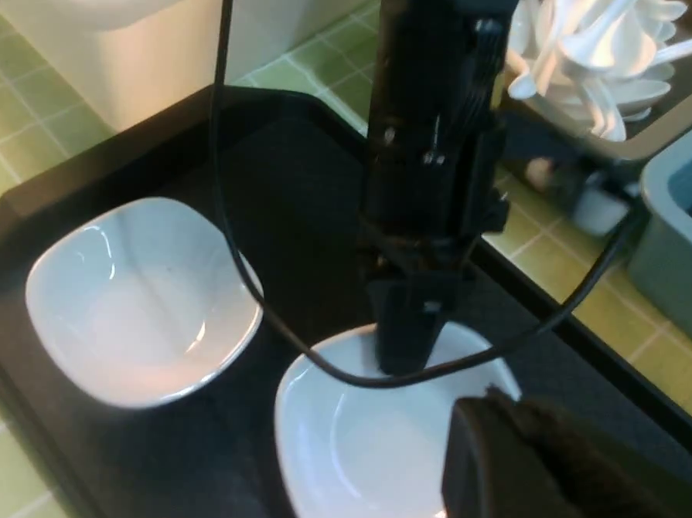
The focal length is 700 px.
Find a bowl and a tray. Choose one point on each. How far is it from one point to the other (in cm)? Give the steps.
Bowl: at (141, 306), depth ≈ 43.4 cm
Tray: at (168, 466), depth ≈ 38.6 cm
Offset in the image plane ≈ 8.8 cm
Depth offset = 43.4 - 38.6 = 4.8 cm
Distance = sqrt(offset in the image plane^2 + depth offset^2) = sqrt(8.8^2 + 4.8^2) = 10.0 cm
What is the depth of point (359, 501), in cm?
37.1
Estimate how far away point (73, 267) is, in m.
0.437
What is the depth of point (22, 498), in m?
0.379
